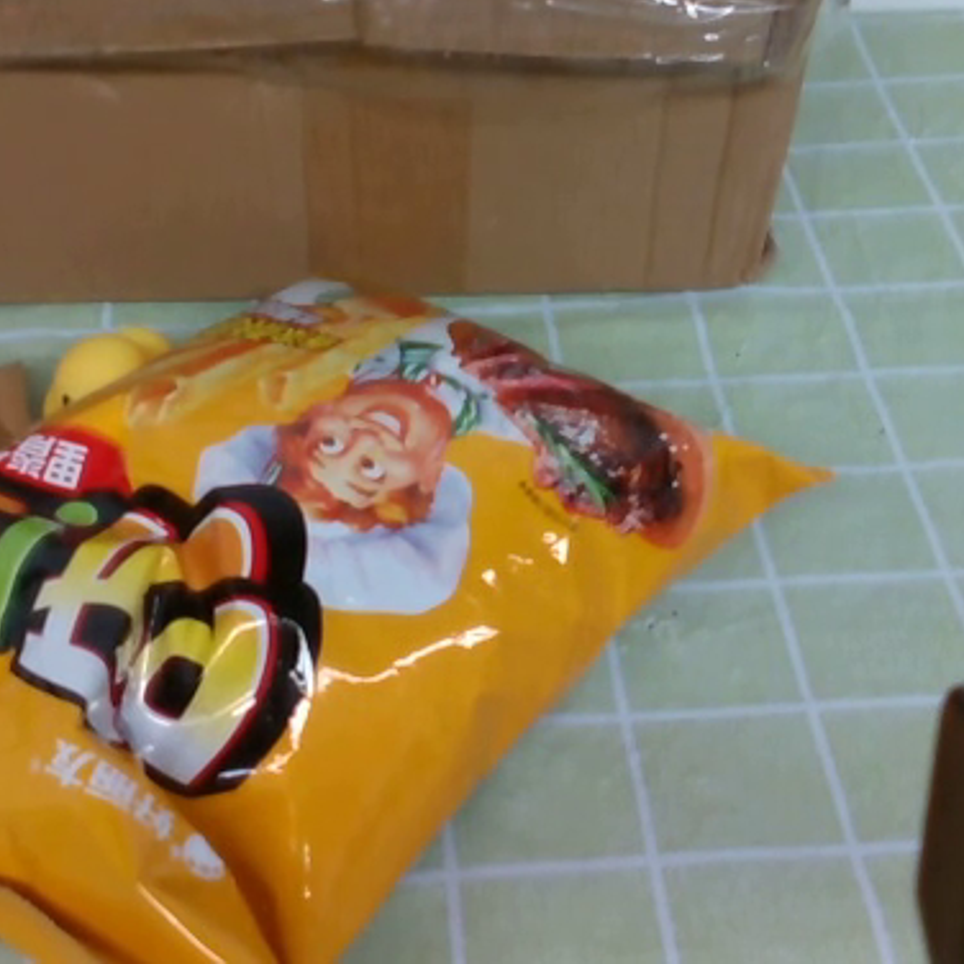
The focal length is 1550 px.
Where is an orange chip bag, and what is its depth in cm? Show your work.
Pixel: (155, 701)
Edges: (42, 430), (434, 829)
Size in the image = √((434 − 42)² + (829 − 430)²) = 559 px
Real size ≈ 12.9 cm
Depth = focal length × real size / size in the image = 1550 × 12.9 / 559 = 35.8 cm
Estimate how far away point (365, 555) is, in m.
0.351
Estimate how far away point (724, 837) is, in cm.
38.2
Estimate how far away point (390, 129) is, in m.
0.469
